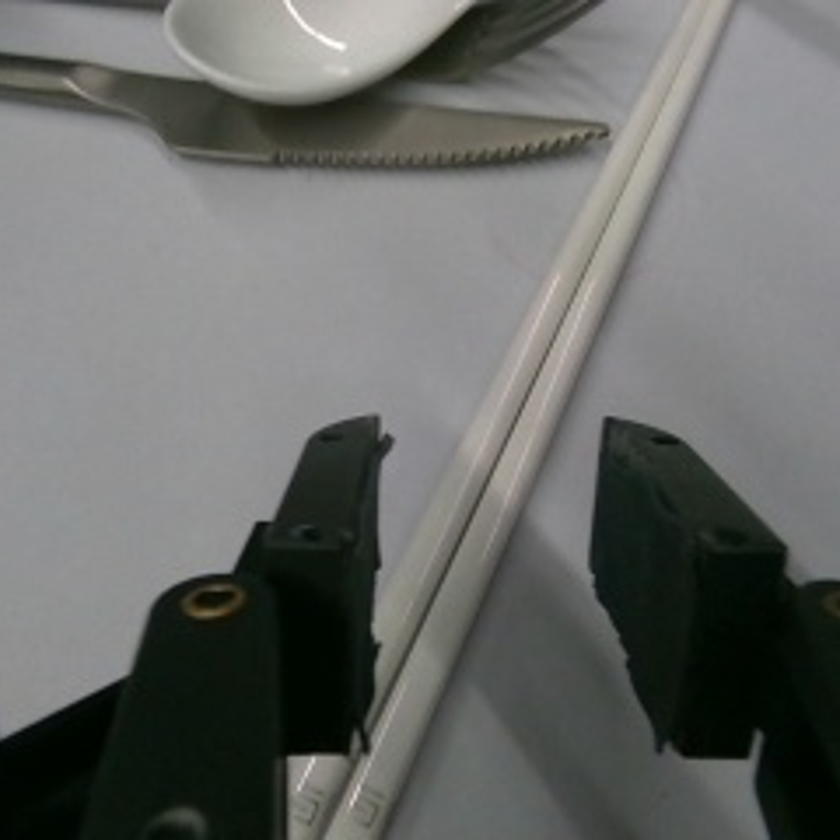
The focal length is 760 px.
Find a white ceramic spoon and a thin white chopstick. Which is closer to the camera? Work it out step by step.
White ceramic spoon: pixel (281, 50), depth ≈ 16.4 cm
Thin white chopstick: pixel (404, 719), depth ≈ 11.9 cm
Comparison: 11.9 < 16.4
Closer: thin white chopstick
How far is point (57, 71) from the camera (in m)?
0.19
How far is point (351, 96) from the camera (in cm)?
17.1
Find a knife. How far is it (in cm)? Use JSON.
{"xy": [355, 131], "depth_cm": 16.7}
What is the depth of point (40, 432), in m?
0.15
